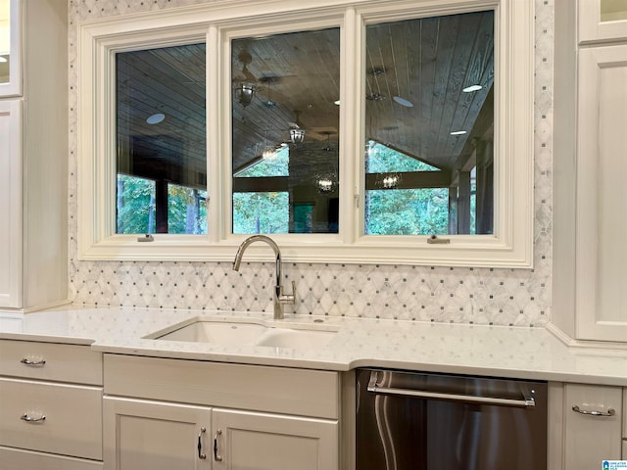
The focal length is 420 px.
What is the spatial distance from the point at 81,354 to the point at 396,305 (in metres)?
1.27

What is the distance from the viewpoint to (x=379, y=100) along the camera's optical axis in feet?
6.36

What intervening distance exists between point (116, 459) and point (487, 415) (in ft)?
4.12

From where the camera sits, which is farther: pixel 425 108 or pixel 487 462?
pixel 425 108

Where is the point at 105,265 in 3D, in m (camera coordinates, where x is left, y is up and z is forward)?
(1.10, -0.16, 2.22)

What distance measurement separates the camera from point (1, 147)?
199 cm

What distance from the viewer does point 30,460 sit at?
1.61 meters

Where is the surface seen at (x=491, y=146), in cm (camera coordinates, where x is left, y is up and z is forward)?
(-77, 38, 182)

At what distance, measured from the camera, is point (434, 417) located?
1.26m

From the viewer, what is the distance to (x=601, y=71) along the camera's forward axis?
1385 millimetres

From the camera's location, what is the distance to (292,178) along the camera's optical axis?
206 centimetres

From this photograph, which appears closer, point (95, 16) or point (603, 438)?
point (603, 438)

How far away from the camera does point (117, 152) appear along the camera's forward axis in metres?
2.31

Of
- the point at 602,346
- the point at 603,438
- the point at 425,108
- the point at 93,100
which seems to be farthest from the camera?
the point at 93,100

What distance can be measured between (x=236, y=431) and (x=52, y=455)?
0.79 meters

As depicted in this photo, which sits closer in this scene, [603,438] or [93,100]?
[603,438]

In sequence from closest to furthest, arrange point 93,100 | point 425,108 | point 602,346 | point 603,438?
1. point 603,438
2. point 602,346
3. point 425,108
4. point 93,100

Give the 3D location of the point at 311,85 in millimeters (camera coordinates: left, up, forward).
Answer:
(12, 723, 2031)

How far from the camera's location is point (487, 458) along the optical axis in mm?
1233

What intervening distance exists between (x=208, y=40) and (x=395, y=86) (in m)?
0.96

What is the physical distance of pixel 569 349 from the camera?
1422 mm

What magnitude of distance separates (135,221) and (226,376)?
1247 mm

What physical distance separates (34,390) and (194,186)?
1.11 metres
